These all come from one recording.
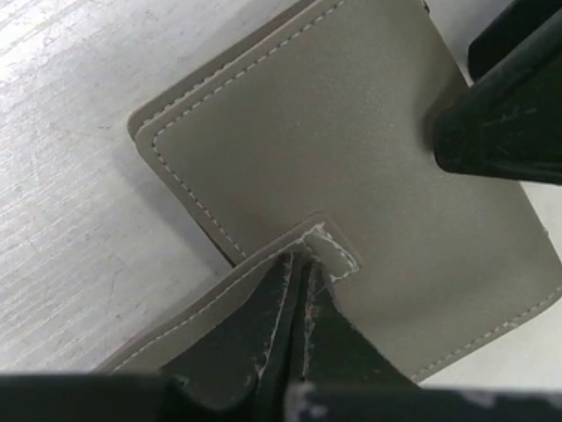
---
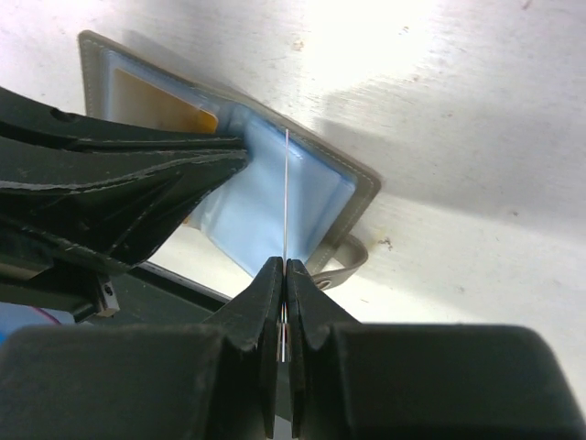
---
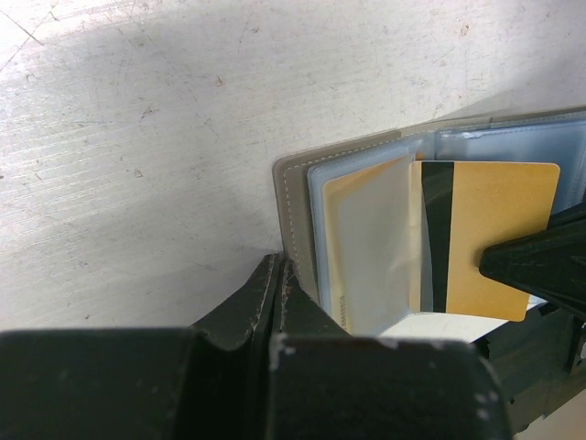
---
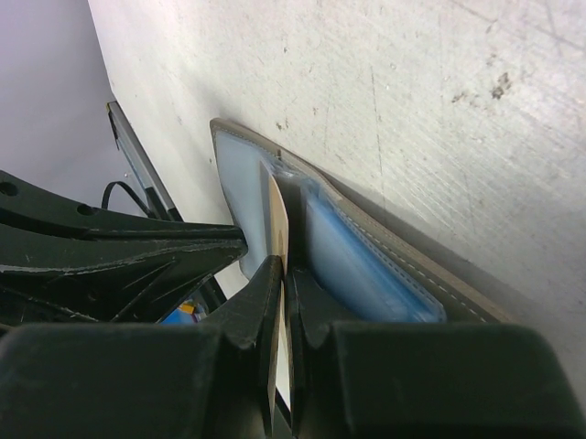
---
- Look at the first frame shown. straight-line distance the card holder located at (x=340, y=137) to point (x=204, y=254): 49 millimetres
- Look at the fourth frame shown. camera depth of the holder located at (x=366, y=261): 101 millimetres
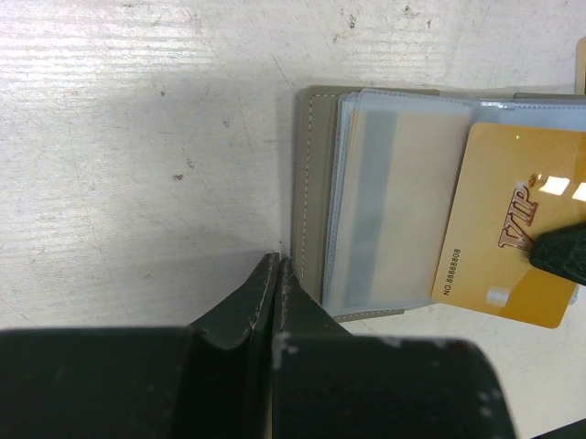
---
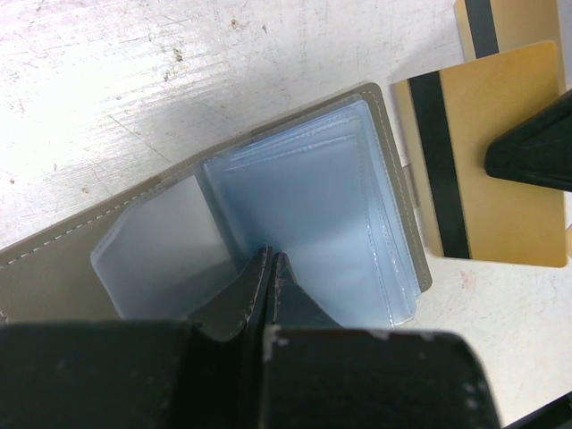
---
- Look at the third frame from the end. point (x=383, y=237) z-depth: 103 millimetres
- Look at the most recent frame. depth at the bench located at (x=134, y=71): 123 millimetres
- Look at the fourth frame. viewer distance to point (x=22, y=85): 483 millimetres
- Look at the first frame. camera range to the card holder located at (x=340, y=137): 141 millimetres
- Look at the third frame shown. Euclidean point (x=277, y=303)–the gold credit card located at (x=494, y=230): 109 millimetres
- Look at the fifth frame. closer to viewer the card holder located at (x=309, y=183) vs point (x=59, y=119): Point (x=59, y=119)
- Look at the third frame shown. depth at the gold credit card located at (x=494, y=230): 152 millimetres
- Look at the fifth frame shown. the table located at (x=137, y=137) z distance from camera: 121 millimetres
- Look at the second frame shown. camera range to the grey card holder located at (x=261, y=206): 200 millimetres
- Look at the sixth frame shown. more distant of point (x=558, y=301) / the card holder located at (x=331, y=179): Point (x=558, y=301)
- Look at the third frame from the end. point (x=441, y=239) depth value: 88 millimetres
